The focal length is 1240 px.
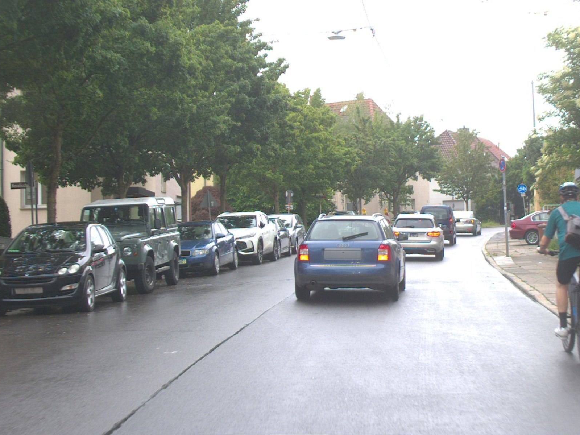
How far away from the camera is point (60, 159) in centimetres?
3367

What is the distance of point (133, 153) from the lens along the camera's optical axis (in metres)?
35.3

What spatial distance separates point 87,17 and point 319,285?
242 inches

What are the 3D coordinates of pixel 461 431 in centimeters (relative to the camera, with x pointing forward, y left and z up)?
(856, -118, -147)

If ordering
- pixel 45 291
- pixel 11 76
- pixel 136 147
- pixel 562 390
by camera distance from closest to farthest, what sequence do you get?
pixel 562 390
pixel 45 291
pixel 11 76
pixel 136 147

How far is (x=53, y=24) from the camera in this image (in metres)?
21.2

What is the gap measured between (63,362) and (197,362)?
165 centimetres

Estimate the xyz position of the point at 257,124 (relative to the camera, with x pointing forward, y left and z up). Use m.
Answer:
(42.66, 1.11, 3.18)

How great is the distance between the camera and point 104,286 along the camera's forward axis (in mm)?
20563

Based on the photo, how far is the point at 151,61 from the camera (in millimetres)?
26432

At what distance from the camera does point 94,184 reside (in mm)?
36675

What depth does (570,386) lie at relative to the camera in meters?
10.9

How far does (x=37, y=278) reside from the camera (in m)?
19.8

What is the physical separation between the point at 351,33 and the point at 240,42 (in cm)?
483

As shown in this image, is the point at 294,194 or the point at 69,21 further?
the point at 294,194

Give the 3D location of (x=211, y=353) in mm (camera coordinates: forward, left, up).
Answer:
(13198, 837, -1441)

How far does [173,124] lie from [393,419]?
975 inches

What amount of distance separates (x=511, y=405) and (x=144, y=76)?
19.7m

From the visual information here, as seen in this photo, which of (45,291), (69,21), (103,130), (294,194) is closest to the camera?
(45,291)

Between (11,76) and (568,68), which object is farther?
(568,68)

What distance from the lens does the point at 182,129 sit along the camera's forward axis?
3493cm

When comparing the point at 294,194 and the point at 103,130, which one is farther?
the point at 294,194

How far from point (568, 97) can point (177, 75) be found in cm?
895
